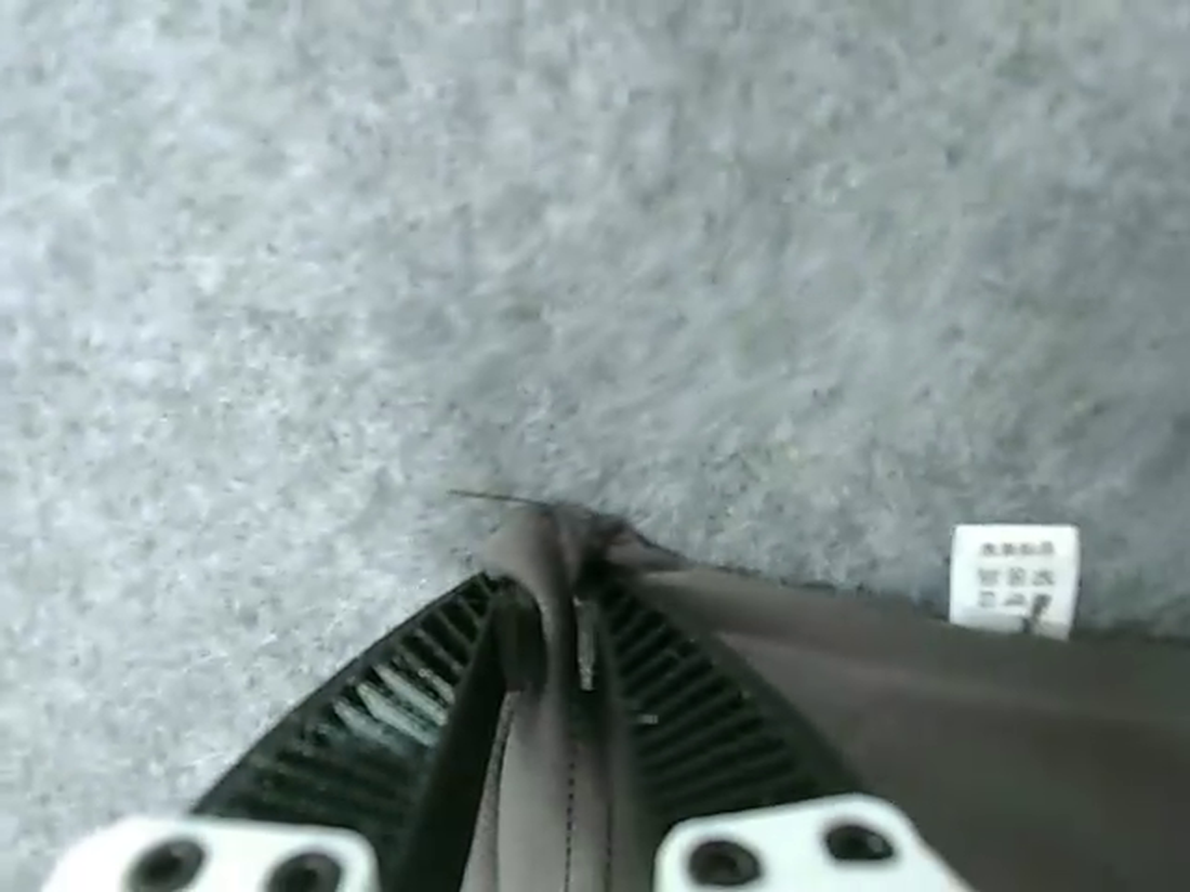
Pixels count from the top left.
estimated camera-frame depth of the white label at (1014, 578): 115 mm
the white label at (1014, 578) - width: 17 mm
